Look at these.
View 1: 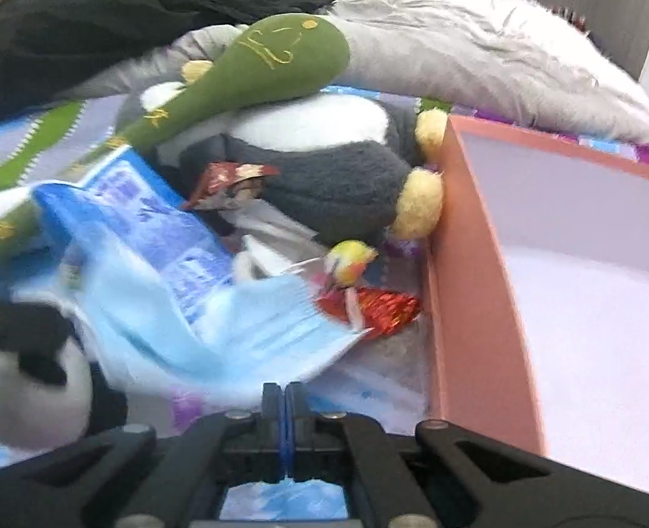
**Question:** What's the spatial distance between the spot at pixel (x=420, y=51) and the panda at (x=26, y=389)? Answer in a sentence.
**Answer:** The distance separating the spot at pixel (x=420, y=51) and the panda at (x=26, y=389) is roughly 613 mm.

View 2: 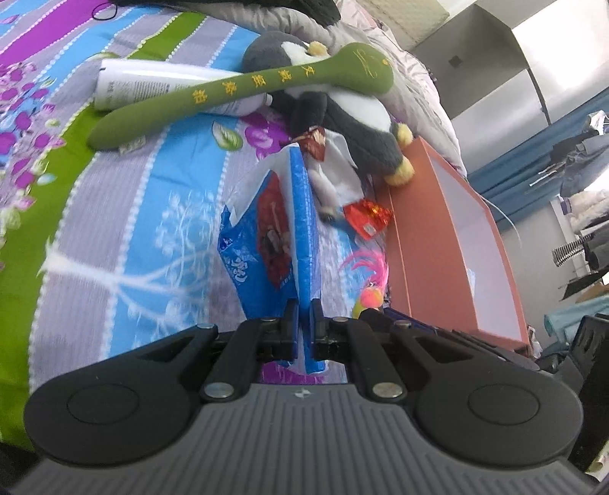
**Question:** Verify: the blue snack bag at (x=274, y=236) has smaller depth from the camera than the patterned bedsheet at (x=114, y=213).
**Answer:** Yep.

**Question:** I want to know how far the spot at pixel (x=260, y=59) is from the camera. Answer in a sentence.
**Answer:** The spot at pixel (x=260, y=59) appears at a camera distance of 350 mm.

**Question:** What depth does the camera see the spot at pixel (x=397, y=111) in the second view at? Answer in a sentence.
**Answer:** The estimated depth of the spot at pixel (x=397, y=111) in the second view from the camera is 671 mm.

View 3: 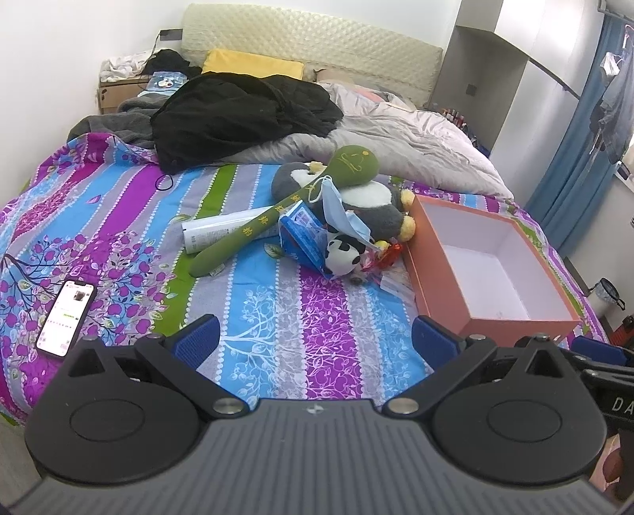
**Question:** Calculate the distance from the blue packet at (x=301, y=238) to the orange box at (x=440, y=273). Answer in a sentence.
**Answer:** As the crow flies, the blue packet at (x=301, y=238) to the orange box at (x=440, y=273) is 242 mm.

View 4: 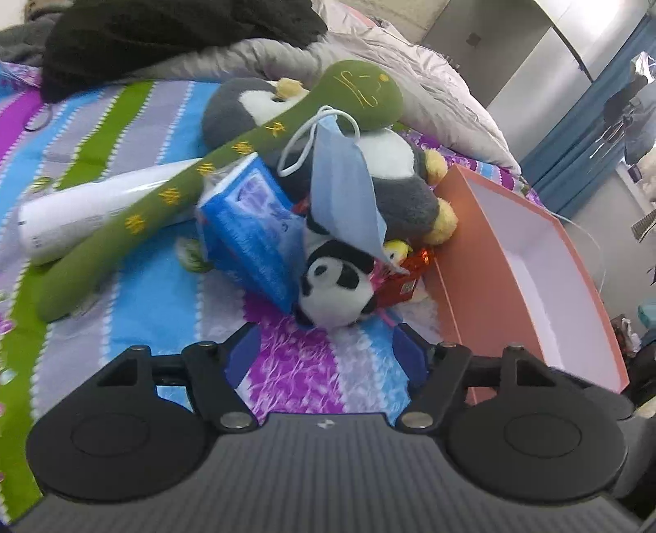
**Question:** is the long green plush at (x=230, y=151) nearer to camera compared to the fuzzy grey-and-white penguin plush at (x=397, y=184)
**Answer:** Yep.

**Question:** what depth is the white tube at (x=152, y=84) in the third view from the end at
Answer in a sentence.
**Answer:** From the lens, the white tube at (x=152, y=84) in the third view from the end is about 240 mm away.

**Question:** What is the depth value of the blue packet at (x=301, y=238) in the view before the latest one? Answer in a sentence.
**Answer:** The distance between the camera and the blue packet at (x=301, y=238) in the view before the latest one comes out to 501 mm.

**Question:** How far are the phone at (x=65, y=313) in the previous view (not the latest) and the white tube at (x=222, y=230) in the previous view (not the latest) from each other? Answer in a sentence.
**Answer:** The segment joining the phone at (x=65, y=313) in the previous view (not the latest) and the white tube at (x=222, y=230) in the previous view (not the latest) has a length of 328 mm.

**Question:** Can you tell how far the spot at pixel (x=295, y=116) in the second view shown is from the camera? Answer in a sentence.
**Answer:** Relative to the camera, the spot at pixel (x=295, y=116) in the second view shown sits at a depth of 386 mm.

